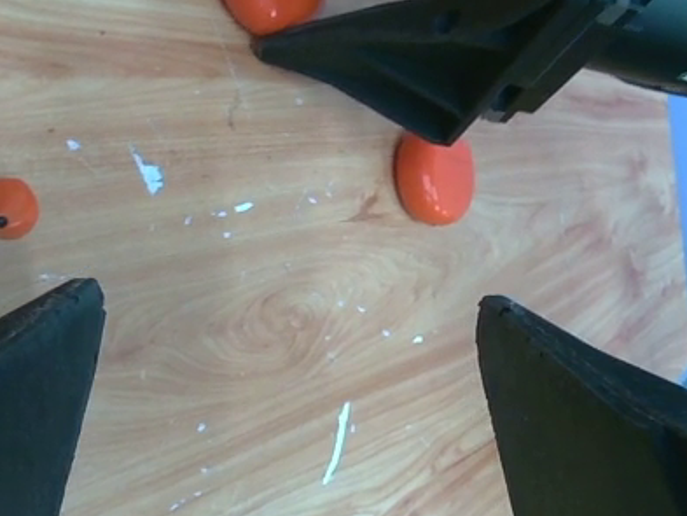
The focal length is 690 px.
As far as I can tell, pixel column 42, row 492 is 5 inches from the camera.
The depth of pixel column 28, row 368 is 4 inches.
A string stretched from pixel column 383, row 452 to pixel column 119, row 315 would measure 6 inches.
The depth of pixel column 207, row 112 is 9 inches.
Out of pixel column 383, row 452 and pixel column 177, row 0, closest to the camera is pixel column 177, row 0.
